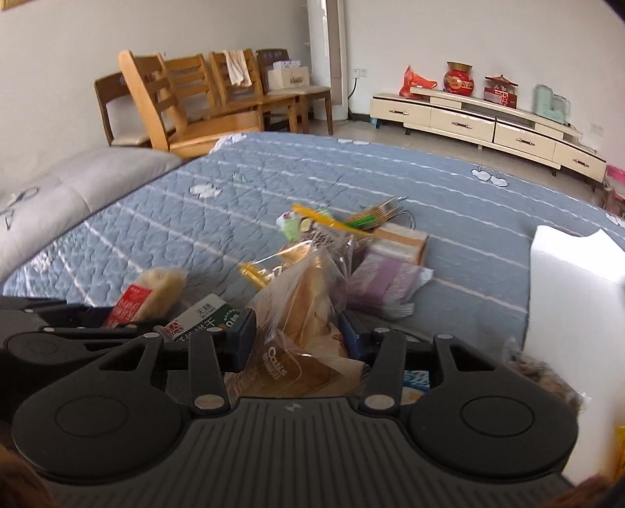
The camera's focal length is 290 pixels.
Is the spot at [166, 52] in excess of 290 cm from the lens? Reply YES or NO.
NO

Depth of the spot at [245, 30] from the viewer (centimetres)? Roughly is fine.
approx. 192 cm

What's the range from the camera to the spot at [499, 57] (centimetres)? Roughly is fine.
approx. 155 cm

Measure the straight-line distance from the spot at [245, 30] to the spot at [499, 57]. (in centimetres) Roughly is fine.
approx. 215 cm

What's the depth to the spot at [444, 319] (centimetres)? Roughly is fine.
approx. 18 cm

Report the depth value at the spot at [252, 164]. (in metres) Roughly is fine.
approx. 0.44 m

